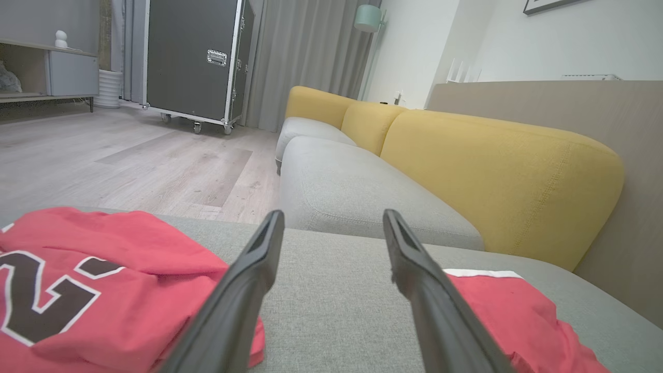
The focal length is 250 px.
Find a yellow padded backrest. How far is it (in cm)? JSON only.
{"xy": [528, 179], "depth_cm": 69.3}
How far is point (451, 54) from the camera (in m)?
1.751
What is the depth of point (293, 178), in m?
0.849
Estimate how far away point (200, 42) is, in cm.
205.7
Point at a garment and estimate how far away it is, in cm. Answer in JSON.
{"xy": [109, 278], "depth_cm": 17.3}
